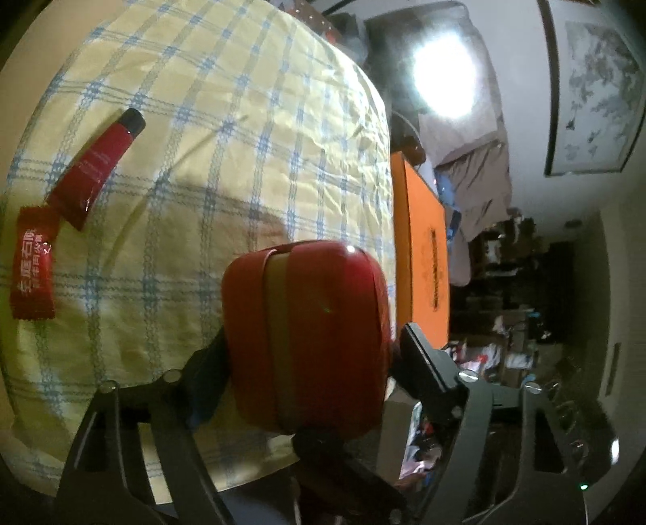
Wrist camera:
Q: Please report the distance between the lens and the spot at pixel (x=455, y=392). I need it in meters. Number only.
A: 0.065
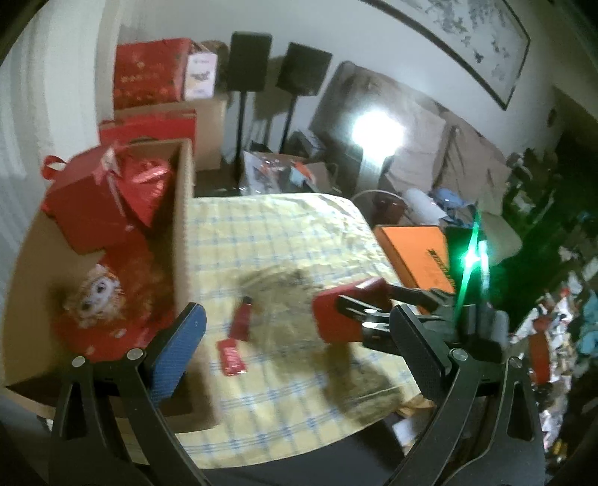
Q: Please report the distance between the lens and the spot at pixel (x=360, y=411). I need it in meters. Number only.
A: 0.218
